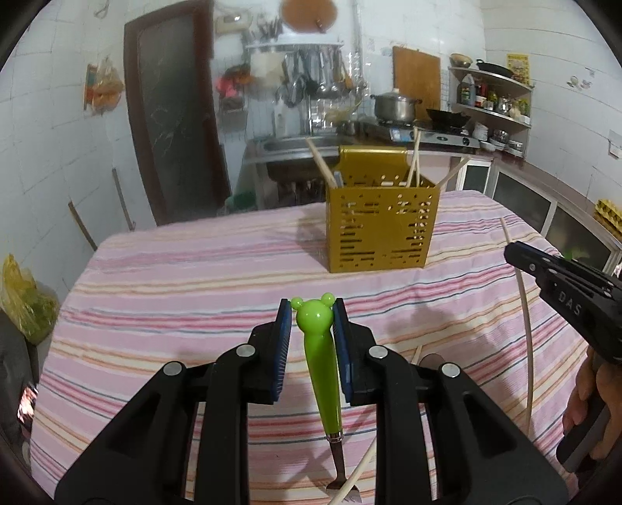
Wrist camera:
Say how much deeper the striped tablecloth at pixel column 175, row 272 sits than the green fork at pixel column 320, row 349. Answer: Approx. 24.8 cm
How far back from the gold utensil caddy at pixel column 383, row 229 is the spot at pixel column 492, row 168 along the optical axis? Answer: Approx. 88.2 cm
What is the depth value of the spot at pixel column 118, row 307? Answer: Approx. 27.9 cm
From the camera, how far is the spot at pixel column 233, row 54? Answer: Approx. 107.5 cm
Determine whether the spot at pixel column 173, row 190 is positioned at a distance of less than 300 cm from the camera. Write 1 for yes and 0 for no. Answer: 1
How distant is the gold utensil caddy at pixel column 383, row 229 from the green fork at pixel column 320, row 349? Answer: Approx. 23.8 cm
The spot at pixel column 331, row 132 further away than the spot at pixel column 423, row 160? Write 1 for yes and 0 for no. Answer: 1
If I'm looking through this camera, how far away is the spot at pixel column 314, row 429? Answer: Approx. 17.2 cm
